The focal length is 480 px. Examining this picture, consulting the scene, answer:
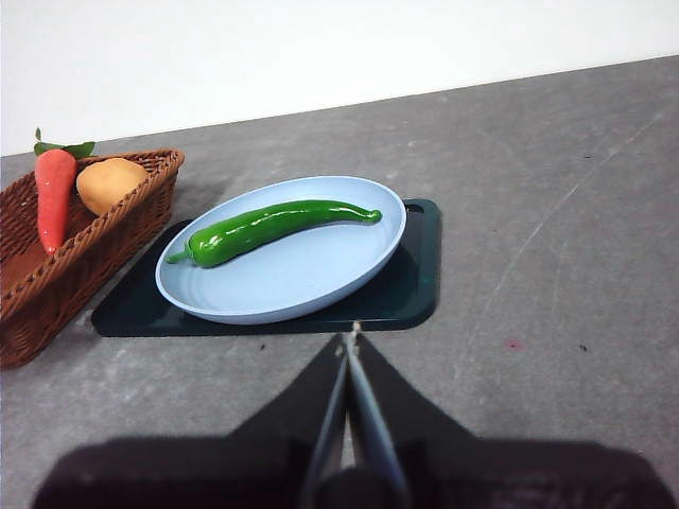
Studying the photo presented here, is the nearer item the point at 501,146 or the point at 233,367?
the point at 233,367

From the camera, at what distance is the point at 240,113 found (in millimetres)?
779

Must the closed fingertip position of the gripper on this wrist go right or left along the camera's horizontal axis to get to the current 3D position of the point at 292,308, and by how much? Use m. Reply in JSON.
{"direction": "left", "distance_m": 0.037}

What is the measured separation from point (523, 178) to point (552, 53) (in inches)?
12.73

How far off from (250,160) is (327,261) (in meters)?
0.29

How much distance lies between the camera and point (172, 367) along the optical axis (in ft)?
1.06

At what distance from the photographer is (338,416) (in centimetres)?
10.4

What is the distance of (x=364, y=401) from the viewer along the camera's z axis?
0.320 feet

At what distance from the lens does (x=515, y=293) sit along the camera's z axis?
1.043 ft

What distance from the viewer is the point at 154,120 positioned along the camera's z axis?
809 millimetres

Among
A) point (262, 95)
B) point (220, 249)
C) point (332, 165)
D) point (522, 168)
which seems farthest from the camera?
point (262, 95)

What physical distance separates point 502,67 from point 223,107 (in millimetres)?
432

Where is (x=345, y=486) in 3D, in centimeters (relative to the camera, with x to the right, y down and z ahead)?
(-0.1, 5.4, 11.2)

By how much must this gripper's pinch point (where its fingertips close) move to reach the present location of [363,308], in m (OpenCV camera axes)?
(0.010, 0.008, 0.203)

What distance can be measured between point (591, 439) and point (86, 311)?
376 mm

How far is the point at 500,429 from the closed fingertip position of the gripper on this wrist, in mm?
149

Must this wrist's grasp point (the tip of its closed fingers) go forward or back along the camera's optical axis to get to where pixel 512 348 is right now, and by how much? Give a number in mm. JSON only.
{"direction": "forward", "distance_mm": 157}

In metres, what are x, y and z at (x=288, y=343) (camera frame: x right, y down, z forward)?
(-0.040, 0.061, 0.323)

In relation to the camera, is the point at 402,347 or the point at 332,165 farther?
the point at 332,165

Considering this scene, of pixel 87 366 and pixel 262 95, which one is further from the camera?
pixel 262 95

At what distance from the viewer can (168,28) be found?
28.32 inches

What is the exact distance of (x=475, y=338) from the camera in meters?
0.29

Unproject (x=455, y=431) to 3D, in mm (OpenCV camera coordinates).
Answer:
(18, 30, 82)

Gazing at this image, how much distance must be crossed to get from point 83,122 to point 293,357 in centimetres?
73.1

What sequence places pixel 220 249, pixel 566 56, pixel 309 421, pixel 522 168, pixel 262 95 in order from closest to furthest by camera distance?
pixel 309 421 → pixel 220 249 → pixel 522 168 → pixel 566 56 → pixel 262 95

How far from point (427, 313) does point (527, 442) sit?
258 mm

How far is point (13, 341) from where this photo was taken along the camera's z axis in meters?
0.33
